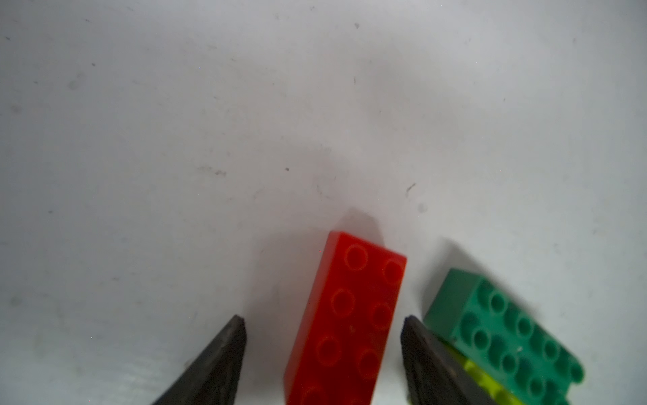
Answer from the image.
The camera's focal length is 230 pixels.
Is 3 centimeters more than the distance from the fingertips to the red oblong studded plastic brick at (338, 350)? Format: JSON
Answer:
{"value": true}
